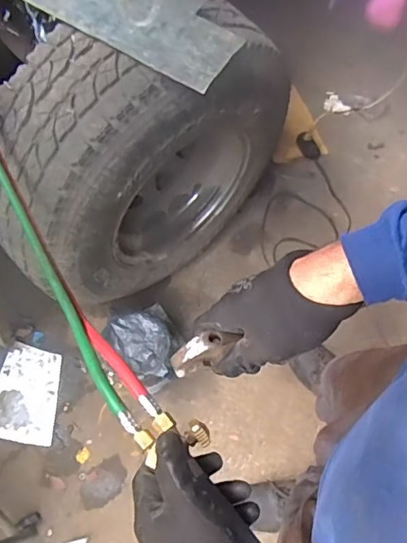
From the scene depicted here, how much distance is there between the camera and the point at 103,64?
848 mm

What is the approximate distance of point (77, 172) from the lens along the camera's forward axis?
86.4 centimetres

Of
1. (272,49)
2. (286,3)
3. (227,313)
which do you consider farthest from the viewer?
(286,3)

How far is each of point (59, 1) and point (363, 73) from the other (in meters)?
1.23

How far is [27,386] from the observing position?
139.8cm

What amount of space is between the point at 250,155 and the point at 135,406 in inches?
29.27

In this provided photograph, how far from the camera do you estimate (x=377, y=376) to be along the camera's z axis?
2.144 ft

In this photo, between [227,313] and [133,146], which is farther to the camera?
[133,146]

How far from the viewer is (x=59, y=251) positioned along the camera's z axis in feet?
3.23

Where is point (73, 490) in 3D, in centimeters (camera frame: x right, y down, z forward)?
(-33.9, 57.1, 128.9)

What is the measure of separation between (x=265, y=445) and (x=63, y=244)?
30.38 inches

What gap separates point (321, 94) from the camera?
69.30 inches

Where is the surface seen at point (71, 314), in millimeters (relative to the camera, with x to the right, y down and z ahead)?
(-153, 50, 583)

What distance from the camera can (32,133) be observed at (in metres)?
0.88

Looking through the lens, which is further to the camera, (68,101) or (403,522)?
(68,101)

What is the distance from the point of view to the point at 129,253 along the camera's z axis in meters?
1.23

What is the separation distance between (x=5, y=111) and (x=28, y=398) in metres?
0.80

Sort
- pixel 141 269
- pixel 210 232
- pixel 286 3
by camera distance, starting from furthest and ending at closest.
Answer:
pixel 286 3 > pixel 210 232 > pixel 141 269

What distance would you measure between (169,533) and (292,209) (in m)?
1.32

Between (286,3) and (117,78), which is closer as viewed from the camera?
(117,78)

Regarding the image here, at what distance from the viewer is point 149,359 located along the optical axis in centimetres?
122.6

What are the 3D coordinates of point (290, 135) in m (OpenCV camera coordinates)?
(0.285, -0.442, 1.668)

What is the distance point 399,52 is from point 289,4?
0.42 metres
